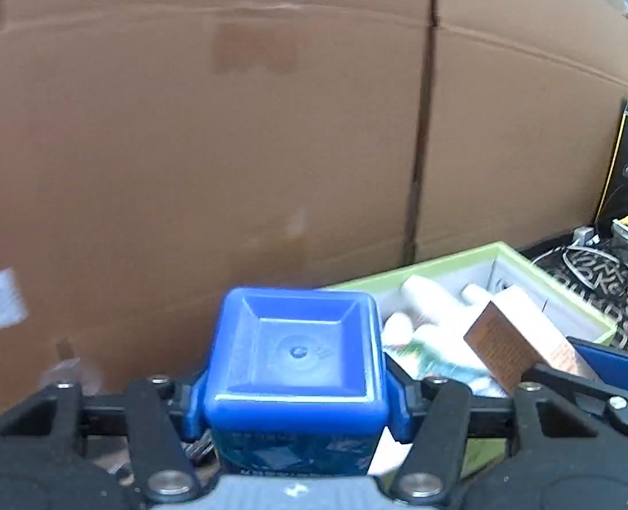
Where along the depth axis is the point at [255, 63], counting from the camera in centimetres? Round it. Number only. 28
Where along the depth axis is the point at [234, 256], counting from the camera in centimetres? Round it. Number only. 34
Where along the depth axis is the point at [536, 10], counting from the camera in centimetres? Round it. Number only. 39
Where along the depth axis is the point at [151, 287], counting from the camera in centimetres? Round it. Number only. 31
Where along the depth axis is the point at [284, 275], counting from the camera in centimetres? Round it. Number only. 37
